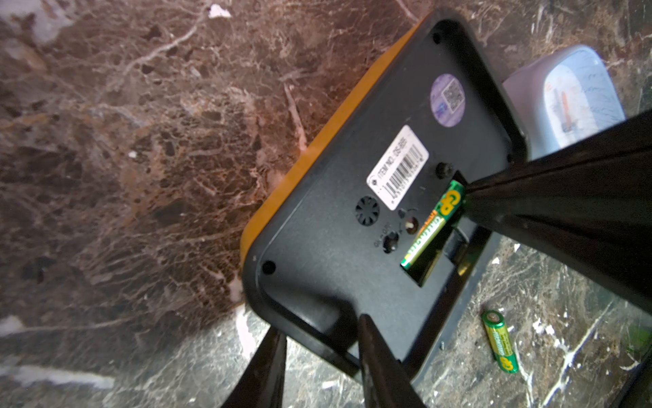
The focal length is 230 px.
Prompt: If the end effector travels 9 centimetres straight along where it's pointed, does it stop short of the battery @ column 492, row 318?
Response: no

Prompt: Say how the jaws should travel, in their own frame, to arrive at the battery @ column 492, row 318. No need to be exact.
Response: 5 inches to the right, 3 inches down and 2 inches forward

